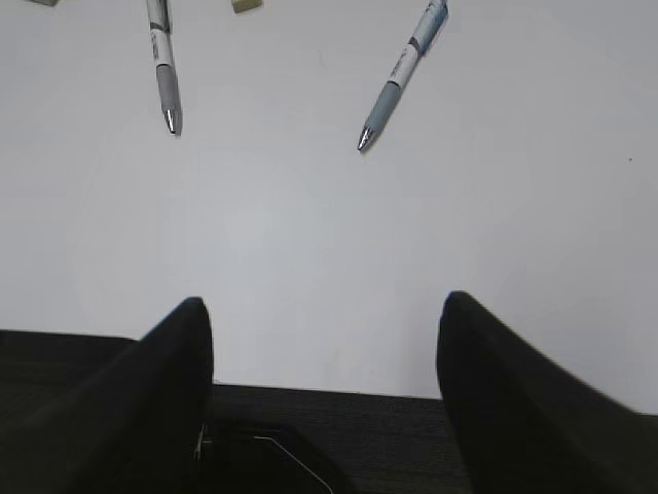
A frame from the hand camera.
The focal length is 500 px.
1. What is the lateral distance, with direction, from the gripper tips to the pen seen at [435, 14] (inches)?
Right 3.4 in
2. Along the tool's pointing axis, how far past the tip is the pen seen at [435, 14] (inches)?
11.7 in
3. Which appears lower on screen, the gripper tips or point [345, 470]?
Point [345, 470]
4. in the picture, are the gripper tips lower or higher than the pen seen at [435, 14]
Lower
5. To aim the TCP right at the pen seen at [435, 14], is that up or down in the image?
Up
